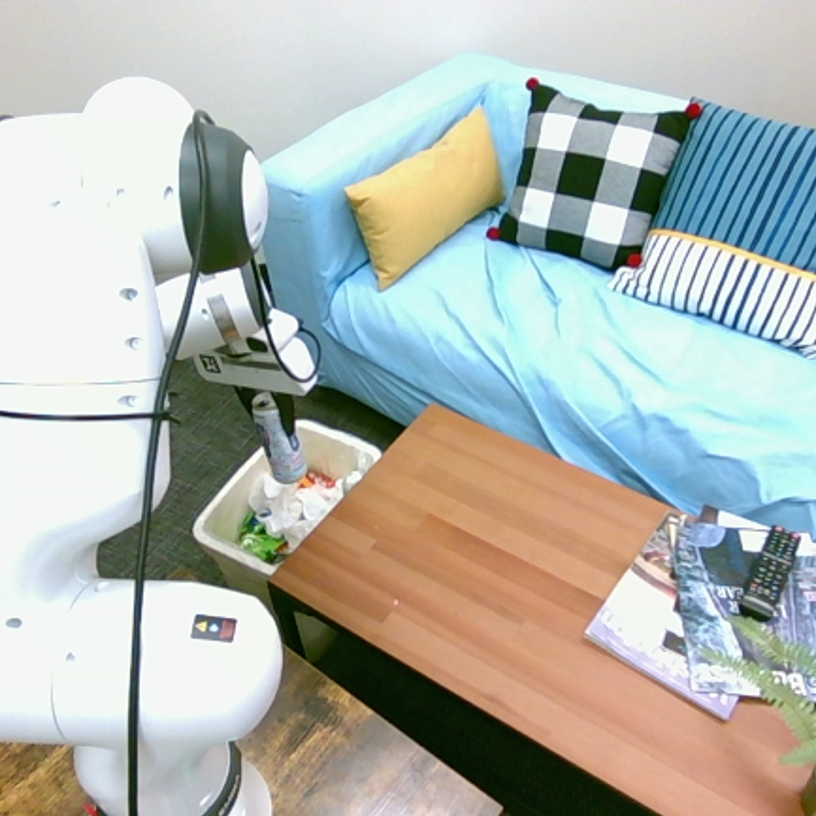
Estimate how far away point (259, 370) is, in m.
1.062
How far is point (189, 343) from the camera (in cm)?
89.4
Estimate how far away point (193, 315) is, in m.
0.880
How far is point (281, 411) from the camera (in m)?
1.117
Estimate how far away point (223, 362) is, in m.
1.090
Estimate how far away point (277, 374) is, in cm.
104.8
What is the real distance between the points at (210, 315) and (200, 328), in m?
0.019
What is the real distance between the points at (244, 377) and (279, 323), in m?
0.116
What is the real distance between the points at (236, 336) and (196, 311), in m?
0.057
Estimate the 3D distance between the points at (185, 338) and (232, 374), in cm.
21.0
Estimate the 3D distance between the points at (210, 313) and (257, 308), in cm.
5.5
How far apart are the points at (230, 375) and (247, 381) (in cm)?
3.0
